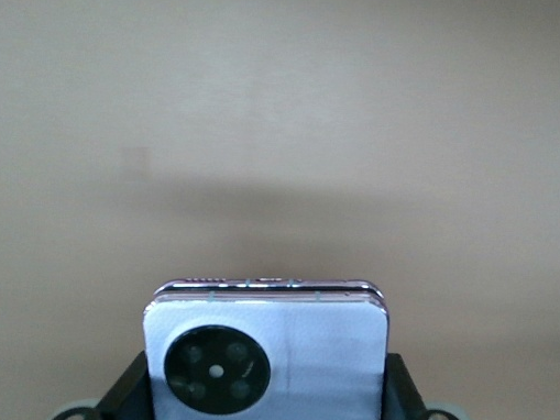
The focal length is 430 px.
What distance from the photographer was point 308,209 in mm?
378

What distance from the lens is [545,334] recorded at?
0.404 meters

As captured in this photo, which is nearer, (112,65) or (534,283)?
(112,65)

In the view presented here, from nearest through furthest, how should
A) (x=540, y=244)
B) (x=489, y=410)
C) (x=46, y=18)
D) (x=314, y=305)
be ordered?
(x=314, y=305)
(x=46, y=18)
(x=540, y=244)
(x=489, y=410)

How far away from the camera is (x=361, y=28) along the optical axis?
0.354 m

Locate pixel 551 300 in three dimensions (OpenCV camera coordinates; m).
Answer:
(0.262, 0.088, 0.398)

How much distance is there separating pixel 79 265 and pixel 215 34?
0.757 ft

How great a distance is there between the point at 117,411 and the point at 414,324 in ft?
1.089

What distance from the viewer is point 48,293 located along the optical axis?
0.384m

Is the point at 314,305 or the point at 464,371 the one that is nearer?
the point at 314,305

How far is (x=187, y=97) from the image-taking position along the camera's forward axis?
0.360 meters

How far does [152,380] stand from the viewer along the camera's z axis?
0.142 metres

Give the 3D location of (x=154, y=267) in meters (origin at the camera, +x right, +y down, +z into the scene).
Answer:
(-0.111, 0.051, 0.383)

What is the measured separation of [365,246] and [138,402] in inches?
11.05

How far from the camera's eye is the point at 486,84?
364mm

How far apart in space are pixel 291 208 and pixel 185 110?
0.123 m

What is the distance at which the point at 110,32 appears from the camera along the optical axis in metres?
0.350

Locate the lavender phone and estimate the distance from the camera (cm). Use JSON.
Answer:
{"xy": [266, 377], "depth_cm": 13.1}
